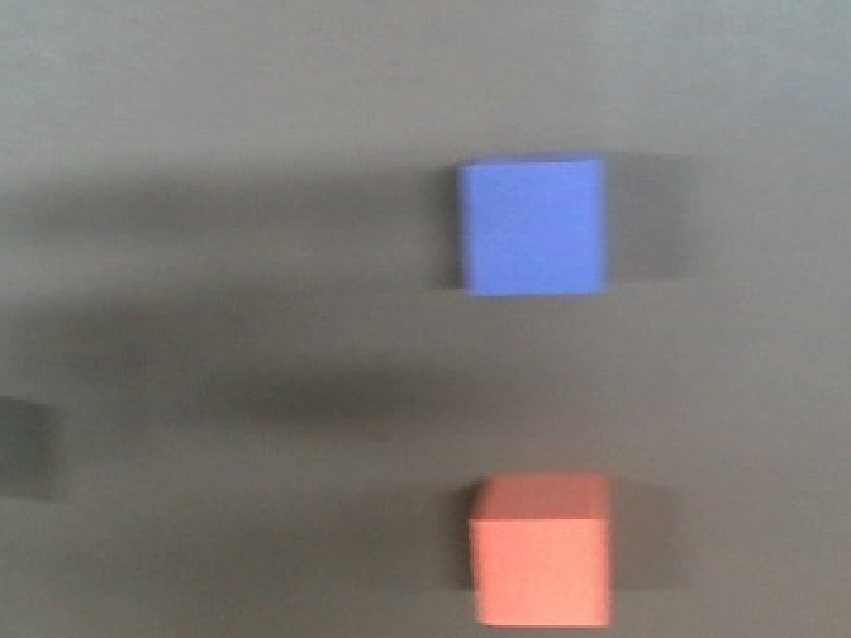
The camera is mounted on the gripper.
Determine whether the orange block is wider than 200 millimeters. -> nope
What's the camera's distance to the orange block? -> about 489 millimeters
